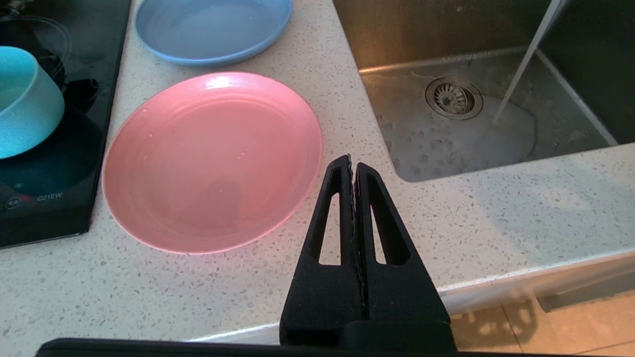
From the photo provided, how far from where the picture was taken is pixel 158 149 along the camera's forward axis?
0.320 metres

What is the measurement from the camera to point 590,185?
31.3 centimetres

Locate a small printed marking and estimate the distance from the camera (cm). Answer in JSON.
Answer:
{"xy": [49, 197], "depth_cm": 29.9}

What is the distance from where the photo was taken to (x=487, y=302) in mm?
329

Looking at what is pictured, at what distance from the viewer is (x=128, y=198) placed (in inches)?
11.16

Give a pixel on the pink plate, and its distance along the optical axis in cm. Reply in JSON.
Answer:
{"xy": [214, 158], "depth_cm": 31.7}

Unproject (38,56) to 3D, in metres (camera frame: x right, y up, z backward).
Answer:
(-0.351, 0.157, -0.398)

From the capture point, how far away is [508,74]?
0.711 m

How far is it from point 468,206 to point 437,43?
515 mm

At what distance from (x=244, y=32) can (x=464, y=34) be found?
0.494 metres

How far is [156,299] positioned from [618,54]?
80.6 centimetres

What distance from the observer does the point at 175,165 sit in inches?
12.33

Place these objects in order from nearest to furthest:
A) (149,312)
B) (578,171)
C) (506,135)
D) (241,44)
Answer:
(149,312), (578,171), (241,44), (506,135)

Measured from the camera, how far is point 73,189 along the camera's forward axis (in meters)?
0.302

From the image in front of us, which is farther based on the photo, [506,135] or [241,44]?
[506,135]

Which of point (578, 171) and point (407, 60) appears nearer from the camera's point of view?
point (578, 171)

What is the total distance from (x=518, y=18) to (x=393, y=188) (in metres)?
0.611

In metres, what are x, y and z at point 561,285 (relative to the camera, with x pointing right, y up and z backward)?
(0.253, -0.108, -0.339)

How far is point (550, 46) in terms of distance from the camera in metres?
0.713
